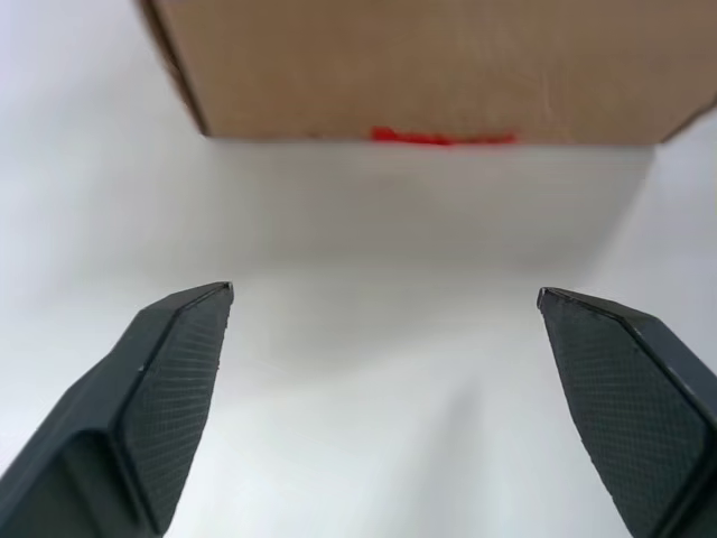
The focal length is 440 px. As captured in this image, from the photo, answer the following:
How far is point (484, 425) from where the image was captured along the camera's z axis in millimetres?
134

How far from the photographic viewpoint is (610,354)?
0.075 meters

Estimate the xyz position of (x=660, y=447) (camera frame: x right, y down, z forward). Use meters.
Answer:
(0.043, 0.025, 0.062)

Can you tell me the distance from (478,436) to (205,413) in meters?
0.085

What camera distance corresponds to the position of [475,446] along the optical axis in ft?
0.435

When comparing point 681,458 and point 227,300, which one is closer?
point 681,458

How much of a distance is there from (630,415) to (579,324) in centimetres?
2.2

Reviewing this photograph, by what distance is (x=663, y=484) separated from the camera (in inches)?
2.43

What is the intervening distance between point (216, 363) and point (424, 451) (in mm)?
72

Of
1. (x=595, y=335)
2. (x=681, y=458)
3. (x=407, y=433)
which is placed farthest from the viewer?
(x=407, y=433)

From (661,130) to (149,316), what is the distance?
7.20 inches

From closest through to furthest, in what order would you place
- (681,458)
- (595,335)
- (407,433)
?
1. (681,458)
2. (595,335)
3. (407,433)

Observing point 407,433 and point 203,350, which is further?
point 407,433

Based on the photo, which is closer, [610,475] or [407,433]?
[610,475]

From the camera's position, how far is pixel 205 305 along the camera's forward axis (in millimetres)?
84

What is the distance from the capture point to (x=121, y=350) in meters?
0.065

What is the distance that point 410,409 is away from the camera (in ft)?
0.446

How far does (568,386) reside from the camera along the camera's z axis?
0.090 meters

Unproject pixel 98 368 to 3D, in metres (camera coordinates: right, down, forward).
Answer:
(-0.038, 0.014, 0.063)

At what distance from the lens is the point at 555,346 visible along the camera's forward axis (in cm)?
9.7

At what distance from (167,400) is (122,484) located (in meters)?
0.012

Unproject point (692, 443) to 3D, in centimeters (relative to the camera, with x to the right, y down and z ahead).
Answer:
(4.4, 2.3, 5.7)

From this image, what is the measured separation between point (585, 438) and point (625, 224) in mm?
107
